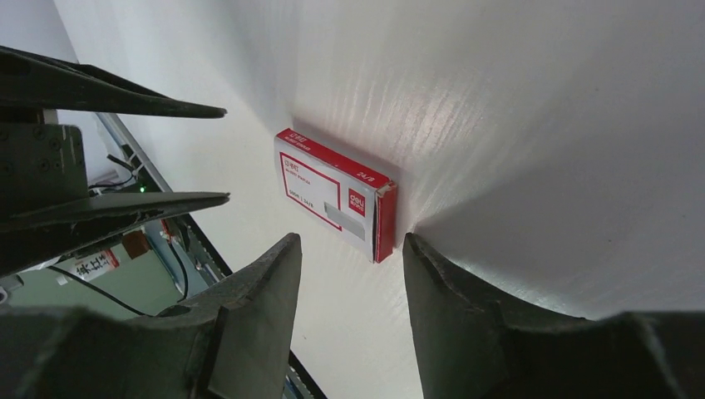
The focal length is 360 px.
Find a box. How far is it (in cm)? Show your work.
Position in the image: (351, 239)
Endpoints: (274, 138), (395, 231)
Span in the image = √((395 − 274)² + (231 − 138)²) = 153 px
Real span ≈ 7.3 cm
Distance = focal length × real span / span in the image = 360 × 7.3 / 153 = 17.2 cm
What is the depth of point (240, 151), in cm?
24.2
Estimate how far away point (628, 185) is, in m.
0.08
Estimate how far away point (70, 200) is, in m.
0.18
